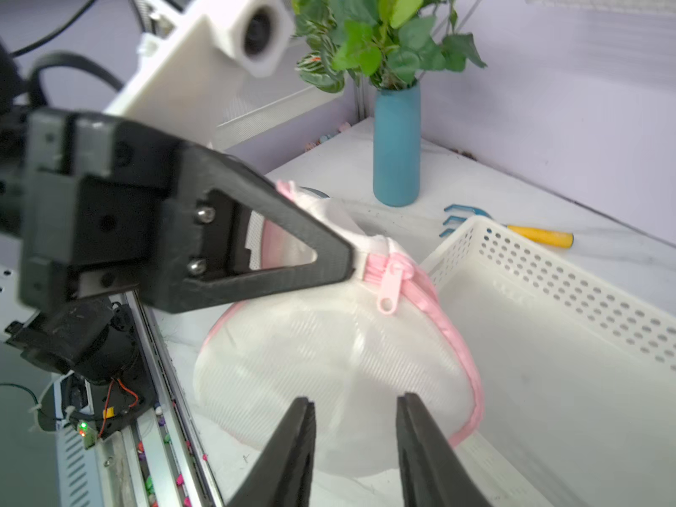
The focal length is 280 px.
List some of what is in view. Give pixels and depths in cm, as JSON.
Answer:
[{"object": "white perforated basket", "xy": [589, 333], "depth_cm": 37.4}]

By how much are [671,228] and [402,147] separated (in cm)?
44.9

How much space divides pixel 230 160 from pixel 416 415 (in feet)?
0.373

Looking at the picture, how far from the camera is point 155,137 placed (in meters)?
0.107

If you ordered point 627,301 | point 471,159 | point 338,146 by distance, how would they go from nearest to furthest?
point 627,301
point 471,159
point 338,146

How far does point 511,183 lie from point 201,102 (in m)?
0.629

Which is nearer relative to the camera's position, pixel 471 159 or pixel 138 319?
pixel 138 319

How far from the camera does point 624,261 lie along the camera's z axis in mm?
434

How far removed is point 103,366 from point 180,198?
1.402 feet

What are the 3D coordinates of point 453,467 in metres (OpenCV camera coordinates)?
(0.027, 0.046, 0.065)

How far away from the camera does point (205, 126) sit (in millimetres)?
146

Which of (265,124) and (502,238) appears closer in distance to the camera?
(502,238)

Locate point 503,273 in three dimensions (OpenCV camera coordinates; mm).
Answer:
(267, 29, 441)

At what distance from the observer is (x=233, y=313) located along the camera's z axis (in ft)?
0.448

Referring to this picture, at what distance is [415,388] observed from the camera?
122 millimetres

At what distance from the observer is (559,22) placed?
1.352ft

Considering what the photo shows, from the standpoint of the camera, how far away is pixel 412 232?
540 millimetres

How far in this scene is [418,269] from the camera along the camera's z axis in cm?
12.4
